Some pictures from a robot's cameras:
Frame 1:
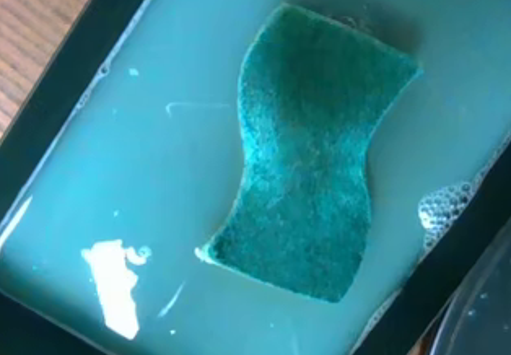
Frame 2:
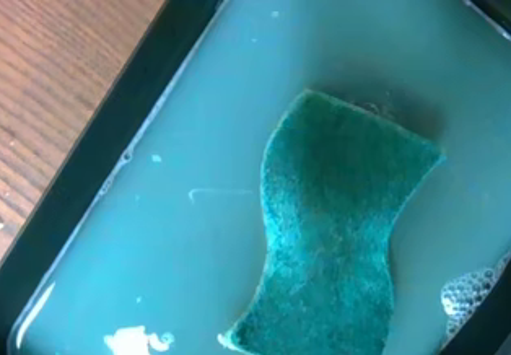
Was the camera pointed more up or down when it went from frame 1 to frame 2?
up
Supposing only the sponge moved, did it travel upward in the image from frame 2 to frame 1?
yes
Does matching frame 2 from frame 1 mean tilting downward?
no
